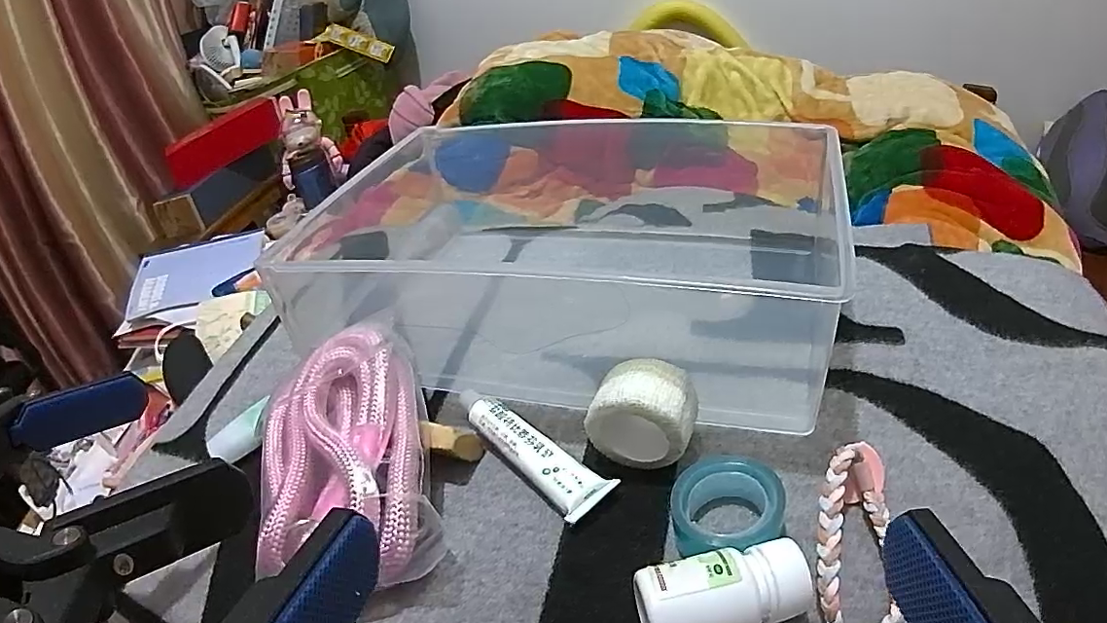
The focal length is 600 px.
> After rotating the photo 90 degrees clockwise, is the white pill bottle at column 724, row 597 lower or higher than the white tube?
lower
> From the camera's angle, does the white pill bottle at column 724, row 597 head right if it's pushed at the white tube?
no
